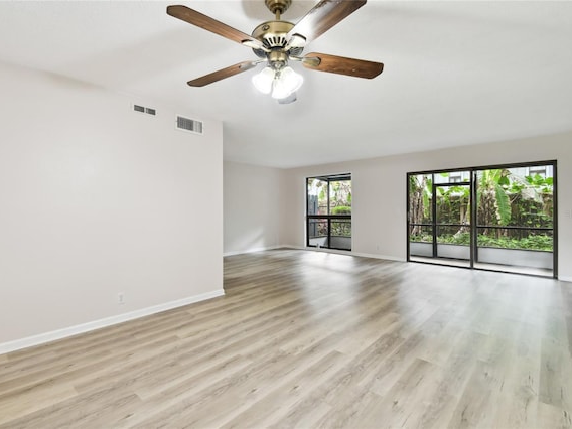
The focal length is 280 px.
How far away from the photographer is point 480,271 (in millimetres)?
5729

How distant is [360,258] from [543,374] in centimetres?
508

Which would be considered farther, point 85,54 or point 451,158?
point 451,158

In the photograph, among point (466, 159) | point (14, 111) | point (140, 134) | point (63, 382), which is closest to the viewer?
point (63, 382)

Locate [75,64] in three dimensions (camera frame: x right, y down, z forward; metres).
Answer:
(-1.93, -1.37, 2.54)

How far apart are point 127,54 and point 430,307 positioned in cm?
431

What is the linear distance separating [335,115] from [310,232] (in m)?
5.45

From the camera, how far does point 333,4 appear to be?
1388 millimetres

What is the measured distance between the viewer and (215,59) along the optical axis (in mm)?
2455

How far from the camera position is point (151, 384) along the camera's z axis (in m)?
2.04

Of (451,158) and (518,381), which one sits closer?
(518,381)

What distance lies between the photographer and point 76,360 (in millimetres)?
2364

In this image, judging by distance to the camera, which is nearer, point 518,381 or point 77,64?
point 518,381

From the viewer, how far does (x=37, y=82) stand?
263 cm

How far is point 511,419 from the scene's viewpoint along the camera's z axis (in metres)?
1.75

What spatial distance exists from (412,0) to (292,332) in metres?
2.88

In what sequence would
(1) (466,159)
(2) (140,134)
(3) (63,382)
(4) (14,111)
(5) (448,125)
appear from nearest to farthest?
(3) (63,382), (4) (14,111), (2) (140,134), (5) (448,125), (1) (466,159)

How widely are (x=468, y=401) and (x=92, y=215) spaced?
364cm

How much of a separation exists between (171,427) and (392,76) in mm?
3326

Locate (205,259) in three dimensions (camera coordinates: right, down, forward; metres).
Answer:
(-1.14, 0.64, 3.98)

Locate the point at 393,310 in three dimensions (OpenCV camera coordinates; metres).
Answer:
(1.33, 1.20, 3.57)

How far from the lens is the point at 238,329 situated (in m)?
2.98

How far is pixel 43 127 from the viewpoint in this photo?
2653 millimetres
